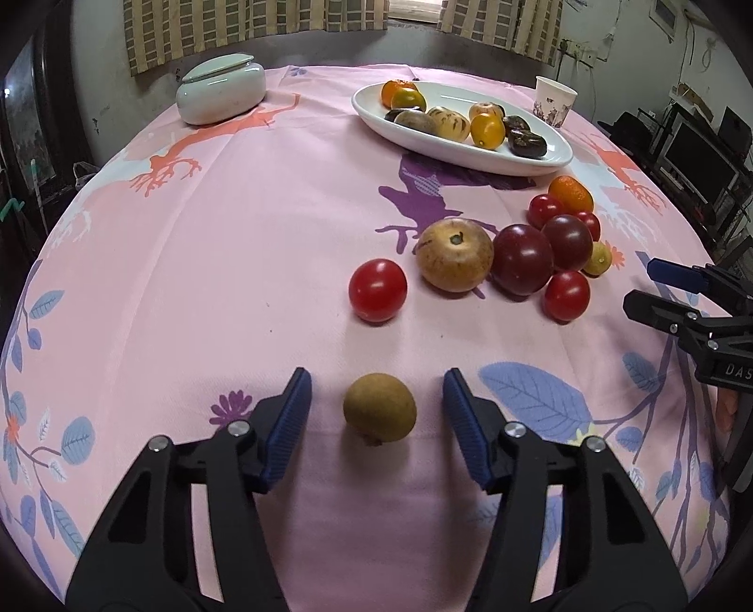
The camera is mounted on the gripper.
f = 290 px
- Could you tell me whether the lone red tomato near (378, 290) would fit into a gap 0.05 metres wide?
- yep
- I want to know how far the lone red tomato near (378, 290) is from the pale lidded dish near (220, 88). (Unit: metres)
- 0.359 metres
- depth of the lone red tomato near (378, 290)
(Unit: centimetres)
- 12.7 centimetres
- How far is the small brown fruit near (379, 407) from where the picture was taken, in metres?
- 0.098 metres
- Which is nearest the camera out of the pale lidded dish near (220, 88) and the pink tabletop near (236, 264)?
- the pink tabletop
